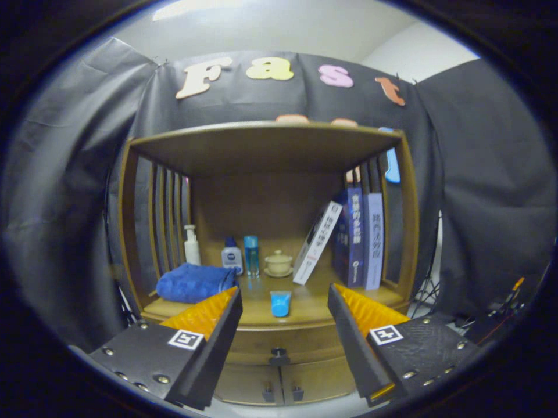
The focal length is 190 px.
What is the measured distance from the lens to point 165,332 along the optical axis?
0.194 ft

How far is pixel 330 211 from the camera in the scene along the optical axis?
448mm

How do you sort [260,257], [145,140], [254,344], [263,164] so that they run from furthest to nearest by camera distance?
1. [260,257]
2. [263,164]
3. [145,140]
4. [254,344]

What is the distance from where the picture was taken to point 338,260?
48.7cm

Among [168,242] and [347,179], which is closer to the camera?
[168,242]

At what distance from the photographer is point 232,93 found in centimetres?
71.1

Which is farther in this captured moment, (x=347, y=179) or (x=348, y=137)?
(x=347, y=179)

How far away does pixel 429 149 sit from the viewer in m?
0.760

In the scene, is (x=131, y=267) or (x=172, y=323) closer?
(x=172, y=323)

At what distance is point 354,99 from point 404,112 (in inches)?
13.71

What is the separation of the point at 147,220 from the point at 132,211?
1.354 ft

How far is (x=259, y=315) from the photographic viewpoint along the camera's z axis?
11.70 inches

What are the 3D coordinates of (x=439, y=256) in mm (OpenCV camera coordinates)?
(966, 314, 803)

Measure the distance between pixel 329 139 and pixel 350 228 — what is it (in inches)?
8.72

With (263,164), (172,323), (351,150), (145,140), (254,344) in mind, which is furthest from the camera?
(263,164)

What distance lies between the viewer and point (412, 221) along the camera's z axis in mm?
283

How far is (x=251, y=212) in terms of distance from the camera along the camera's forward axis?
0.616 m

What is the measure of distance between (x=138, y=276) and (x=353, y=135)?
524 mm

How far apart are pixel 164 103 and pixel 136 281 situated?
0.903 meters

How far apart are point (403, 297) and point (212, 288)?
1.255 feet

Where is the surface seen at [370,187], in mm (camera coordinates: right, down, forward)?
(229, -65, 437)

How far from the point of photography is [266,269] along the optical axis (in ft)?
1.754

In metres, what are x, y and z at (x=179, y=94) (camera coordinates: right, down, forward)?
(-0.500, -0.667, 0.684)
